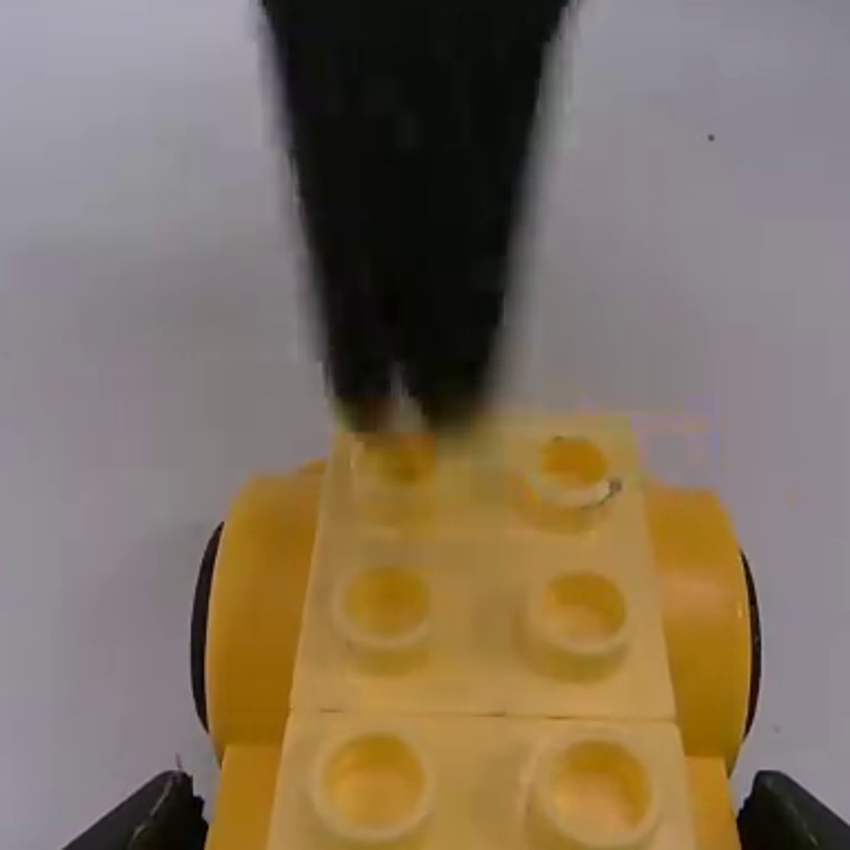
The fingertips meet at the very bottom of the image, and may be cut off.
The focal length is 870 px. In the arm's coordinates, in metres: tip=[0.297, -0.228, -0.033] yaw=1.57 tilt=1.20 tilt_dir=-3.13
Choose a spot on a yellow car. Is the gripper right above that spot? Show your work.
Yellow car: at (484, 737)
Going straight down, the gripper lands at: (458, 826)
Offset right in the image ~ 0.003 m
Offset up in the image ~ -0.007 m, after correcting for the viewing angle (in raw pixels, the point is above the landing spot)
Image right, in the arm's axes = (cos(yaw), sin(yaw)) = (cos(1.57), sin(1.57)) = (0.001, 1.000)
Image up, in the arm's axes = (-sin(yaw), cos(yaw)) = (-1.000, 0.001)
Move = offset right * image right + offset up * image up = 0.003 * (0.001, 1.000) + (-0.007) * (-1.000, 0.001) = (0.007, 0.003) m
Target = tip + move = (0.297, -0.228) + (0.007, 0.003) = (0.304, -0.225) m
Distance to move = sqrt(0.007**2 + 0.003**2) = 0.008 m
Lined up (within 0.02 m)? 0.008 < 0.02, so yes
